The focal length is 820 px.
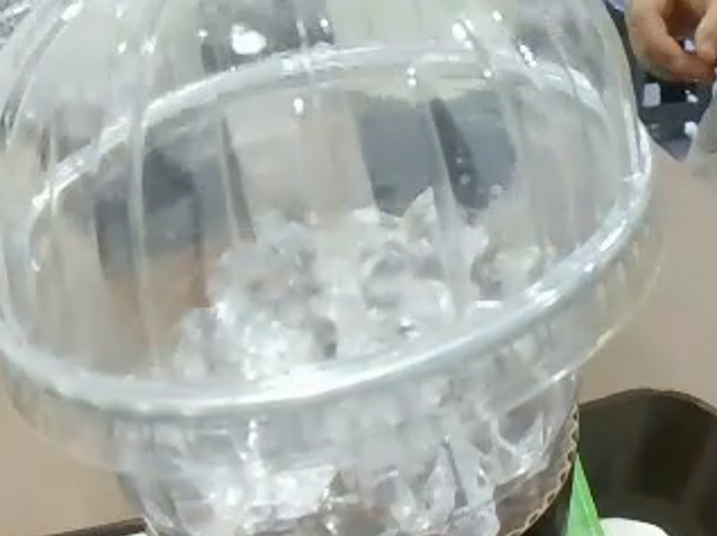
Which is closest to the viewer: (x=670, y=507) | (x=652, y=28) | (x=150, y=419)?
(x=150, y=419)

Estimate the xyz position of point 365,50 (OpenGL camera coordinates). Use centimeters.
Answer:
(0.0, 2.4, -8.8)

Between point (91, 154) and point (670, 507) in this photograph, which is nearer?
point (91, 154)

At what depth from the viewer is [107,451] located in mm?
87

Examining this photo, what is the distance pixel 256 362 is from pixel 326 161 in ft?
0.073

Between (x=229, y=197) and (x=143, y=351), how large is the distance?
19 mm

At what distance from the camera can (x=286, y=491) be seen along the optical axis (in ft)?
0.285

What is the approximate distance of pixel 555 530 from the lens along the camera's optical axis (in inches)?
3.92

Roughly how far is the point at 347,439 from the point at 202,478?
1.7 centimetres

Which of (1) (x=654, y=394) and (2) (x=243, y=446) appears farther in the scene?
(1) (x=654, y=394)

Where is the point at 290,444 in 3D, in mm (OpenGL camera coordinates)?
(-7, -18, -84)

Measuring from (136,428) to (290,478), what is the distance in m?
0.017

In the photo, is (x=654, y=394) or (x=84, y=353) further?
(x=654, y=394)

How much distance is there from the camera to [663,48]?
1.545 ft

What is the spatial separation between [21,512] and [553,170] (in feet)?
0.860

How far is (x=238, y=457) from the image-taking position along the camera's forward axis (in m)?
0.084

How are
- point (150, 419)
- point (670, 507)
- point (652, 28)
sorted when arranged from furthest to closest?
point (652, 28) → point (670, 507) → point (150, 419)

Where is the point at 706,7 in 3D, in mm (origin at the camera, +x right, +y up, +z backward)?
(213, 161, -455)

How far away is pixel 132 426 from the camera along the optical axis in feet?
0.273

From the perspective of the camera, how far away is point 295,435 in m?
0.083

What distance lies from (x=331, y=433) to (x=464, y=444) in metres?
0.015

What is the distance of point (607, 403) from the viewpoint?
24.2 centimetres

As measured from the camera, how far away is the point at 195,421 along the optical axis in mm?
82
